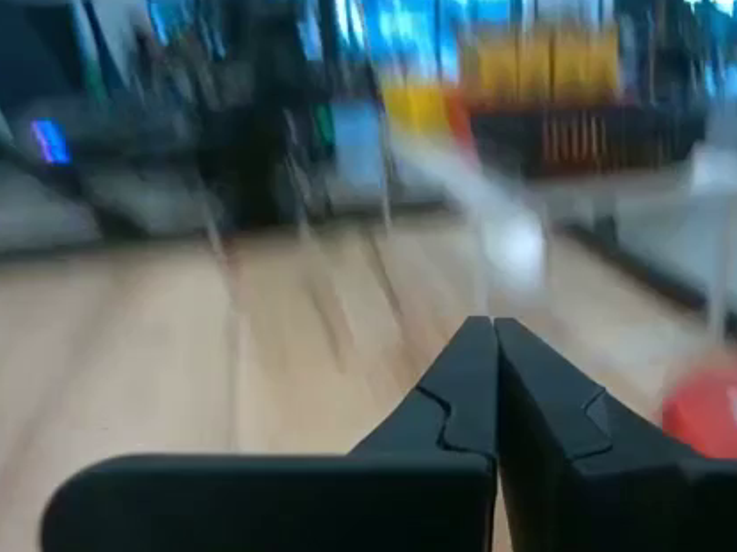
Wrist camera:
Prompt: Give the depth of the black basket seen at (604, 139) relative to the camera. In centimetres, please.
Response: 37.0 cm.

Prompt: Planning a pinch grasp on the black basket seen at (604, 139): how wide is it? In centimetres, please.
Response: 4.5 cm.

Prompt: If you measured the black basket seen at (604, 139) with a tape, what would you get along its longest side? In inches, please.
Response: 6.2 in.

